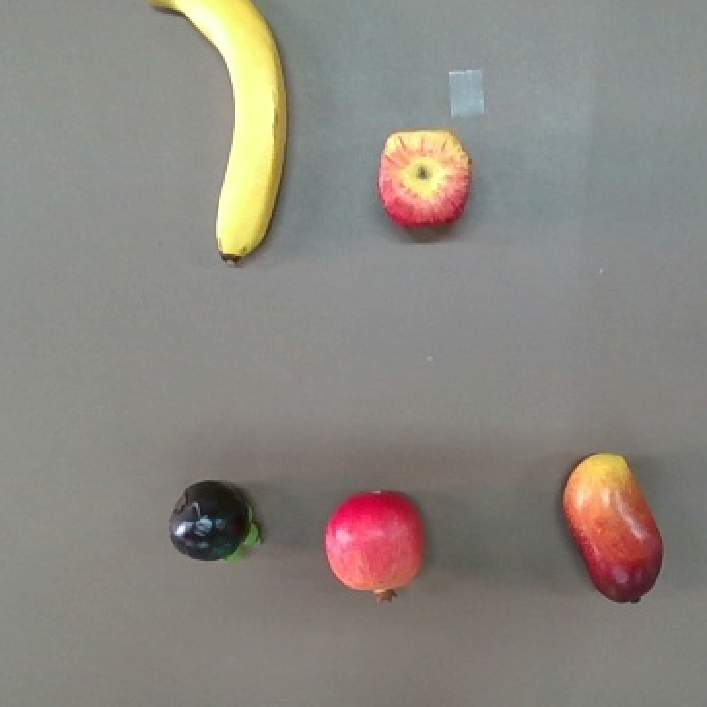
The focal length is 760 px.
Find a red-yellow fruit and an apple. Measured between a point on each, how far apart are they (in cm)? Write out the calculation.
Red-yellow fruit: pixel (612, 527), depth ≈ 56.4 cm
Apple: pixel (426, 168), depth ≈ 49.9 cm
Gap in the image plane ≈ 28.1 cm
Depth gap = 56.4 − 49.9 = 6.5 cm
Distance = √(gap in the image plane² + depth gap²) = √(28.1² + 6.5²) = 28.8 cm
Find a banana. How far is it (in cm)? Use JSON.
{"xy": [267, 105], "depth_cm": 51.2}
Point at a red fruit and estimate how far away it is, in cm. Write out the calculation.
Location: (375, 533)
Opposite edges: (373, 492), (373, 593)
Size in pixels = 593 − 492 = 101 px
Physical size ≈ 7.6 cm
Distance = focal length × physical size / size in pixels = 760 × 7.6 / 101 = 57.2 cm
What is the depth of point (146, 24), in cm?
53.0
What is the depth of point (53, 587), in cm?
64.4
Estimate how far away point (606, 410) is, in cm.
59.4
